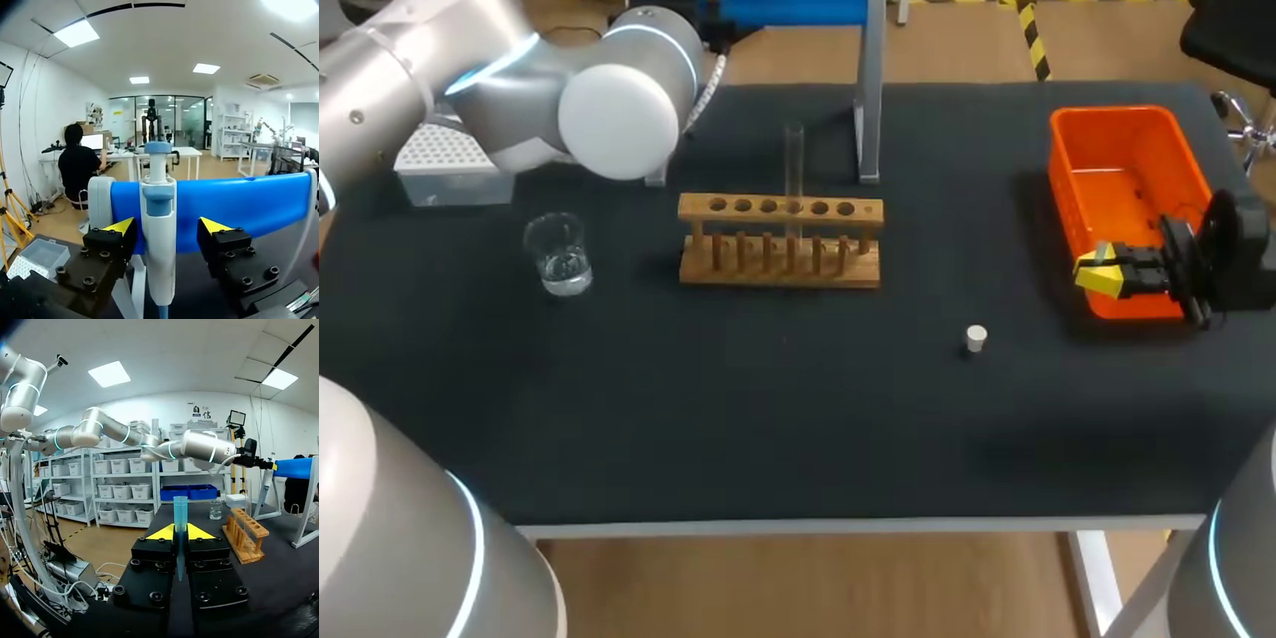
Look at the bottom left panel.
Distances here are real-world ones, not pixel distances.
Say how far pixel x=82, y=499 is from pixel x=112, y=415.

1.87 m

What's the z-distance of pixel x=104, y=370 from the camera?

1.63 m

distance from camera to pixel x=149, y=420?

2.63 m

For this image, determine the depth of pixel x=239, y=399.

2.30 m

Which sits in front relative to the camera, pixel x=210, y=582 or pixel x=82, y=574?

Pixel x=210, y=582

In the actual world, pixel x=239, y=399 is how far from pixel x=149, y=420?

1.96 m

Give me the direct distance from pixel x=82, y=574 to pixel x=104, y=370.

2.56 m

